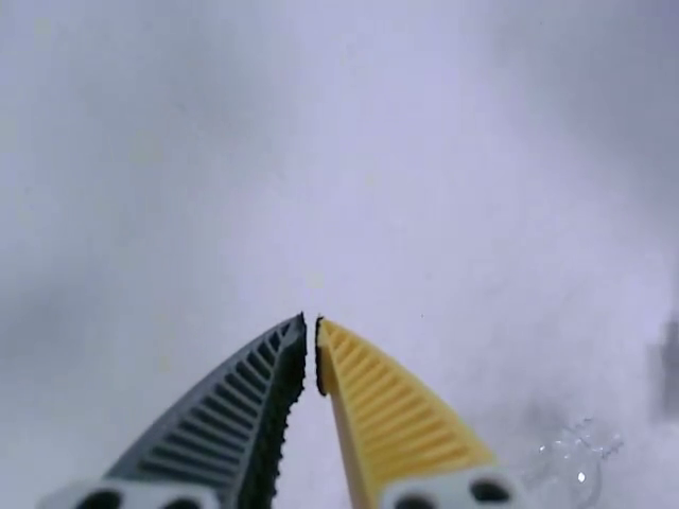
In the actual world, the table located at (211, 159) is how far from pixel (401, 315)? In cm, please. Around 13.7 cm.
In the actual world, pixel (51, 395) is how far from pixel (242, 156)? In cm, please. Around 16.0 cm.
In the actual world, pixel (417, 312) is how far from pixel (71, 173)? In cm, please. Around 20.7 cm.
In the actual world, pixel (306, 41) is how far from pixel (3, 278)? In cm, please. Around 21.4 cm.
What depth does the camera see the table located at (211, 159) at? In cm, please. Around 27.1 cm.
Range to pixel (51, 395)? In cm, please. Around 24.7 cm.
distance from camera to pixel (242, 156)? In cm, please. Around 27.1 cm.
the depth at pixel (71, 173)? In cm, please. Around 26.8 cm.
